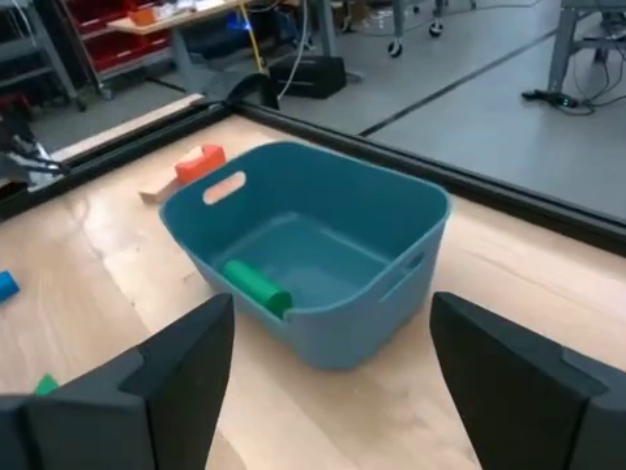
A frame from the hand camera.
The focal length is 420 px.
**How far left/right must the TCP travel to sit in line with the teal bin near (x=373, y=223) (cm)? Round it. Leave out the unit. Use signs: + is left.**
-6

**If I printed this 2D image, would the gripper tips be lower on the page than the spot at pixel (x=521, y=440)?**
no

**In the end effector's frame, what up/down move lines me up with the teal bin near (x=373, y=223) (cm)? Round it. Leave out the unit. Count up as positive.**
-6

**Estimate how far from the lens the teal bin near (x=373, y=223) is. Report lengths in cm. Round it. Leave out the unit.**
35

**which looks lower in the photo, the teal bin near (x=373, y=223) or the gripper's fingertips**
the gripper's fingertips

